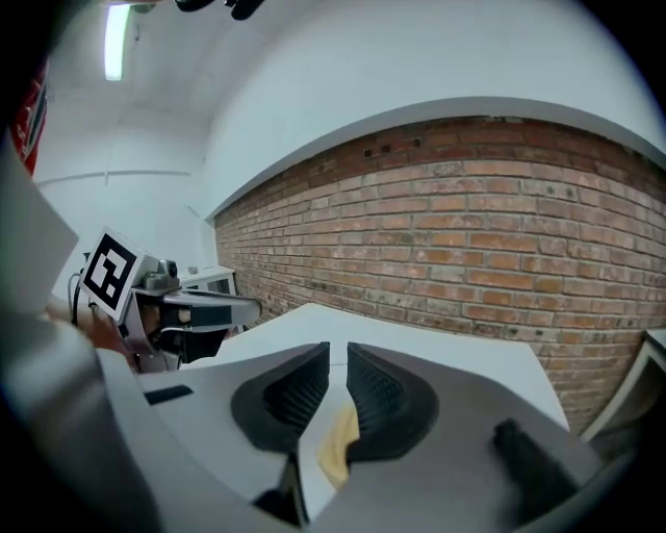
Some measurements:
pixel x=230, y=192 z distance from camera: 109.6 cm
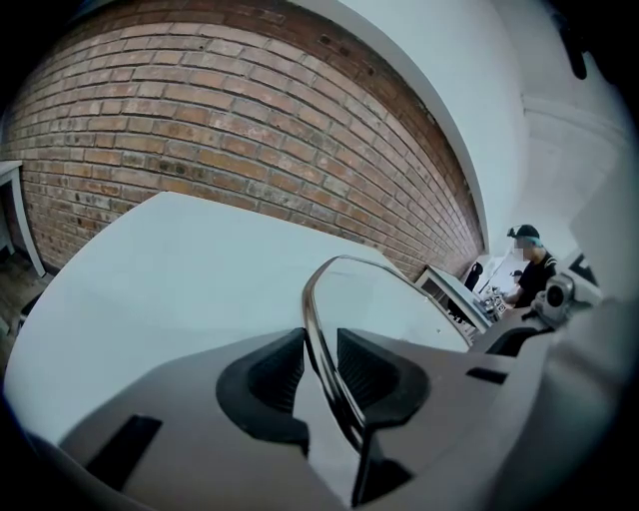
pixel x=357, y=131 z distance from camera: 45.6 cm
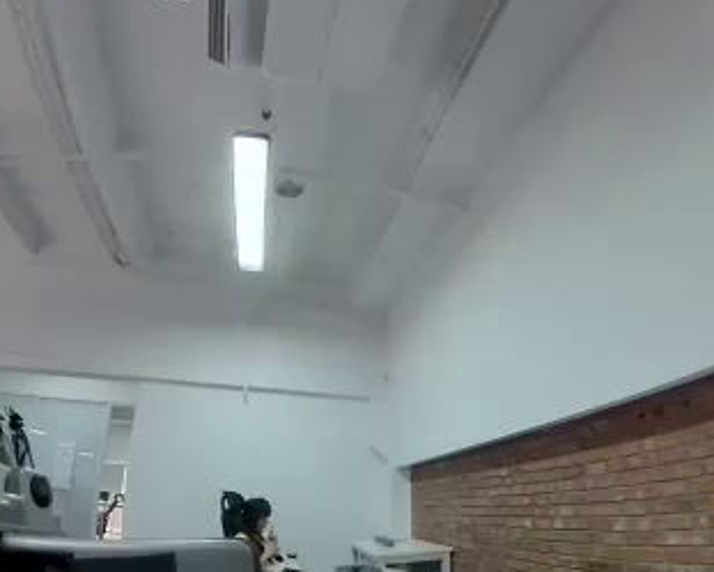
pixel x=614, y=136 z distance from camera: 138.7 cm
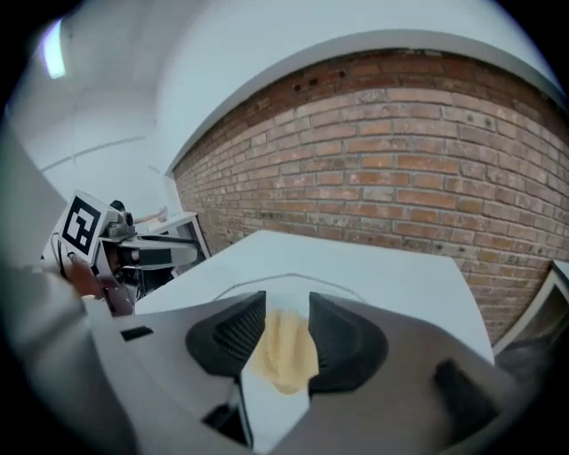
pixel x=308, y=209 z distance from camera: 63.2 cm
